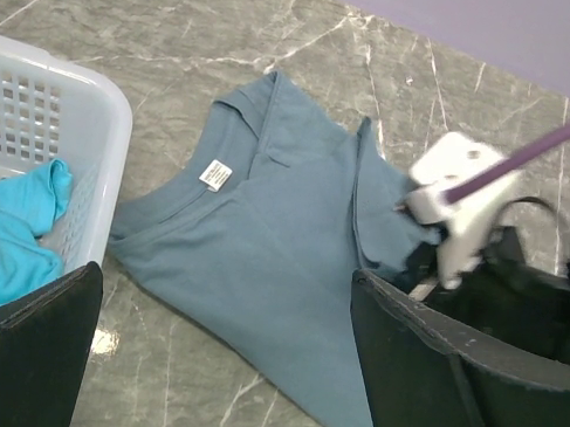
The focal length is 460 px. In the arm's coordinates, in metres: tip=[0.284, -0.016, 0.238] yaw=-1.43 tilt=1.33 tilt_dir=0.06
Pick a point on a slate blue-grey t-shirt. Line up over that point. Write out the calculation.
Slate blue-grey t-shirt: pixel (268, 257)
Where the gripper would land: (136, 366)
Offset right in the picture ≈ 0.105 m
Offset up in the picture ≈ 0.100 m
Picture right, in the arm's axes = (cos(yaw), sin(yaw)) = (cos(-1.43), sin(-1.43)) = (0.140, -0.990)
Picture up, in the arm's axes = (-sin(yaw), cos(yaw)) = (0.990, 0.140)
Move = offset right × picture right + offset up × picture up = 0.105 × (0.140, -0.990) + 0.100 × (0.990, 0.140) = (0.114, -0.090) m
Target = tip + move = (0.284, -0.016) + (0.114, -0.090) = (0.398, -0.106) m
Distance to move = √(0.114² + (-0.090)²) = 0.145 m
Already lined up (within 0.02 m)? 0.145 ≥ 0.02, so no
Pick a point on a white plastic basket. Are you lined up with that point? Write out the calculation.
White plastic basket: pixel (82, 104)
Where the gripper would land: (136, 366)
Offset right in the picture ≈ -0.065 m
Offset up in the picture ≈ 0.153 m
Picture right, in the arm's axes = (cos(yaw), sin(yaw)) = (cos(-1.43), sin(-1.43)) = (0.140, -0.990)
Picture up, in the arm's axes = (-sin(yaw), cos(yaw)) = (0.990, 0.140)
Move = offset right × picture right + offset up × picture up = -0.065 × (0.140, -0.990) + 0.153 × (0.990, 0.140) = (0.142, 0.086) m
Target = tip + move = (0.284, -0.016) + (0.142, 0.086) = (0.426, 0.070) m
Distance to move = √(0.142² + 0.086²) = 0.166 m
Lined up (within 0.02 m)? 0.166 ≥ 0.02, so no
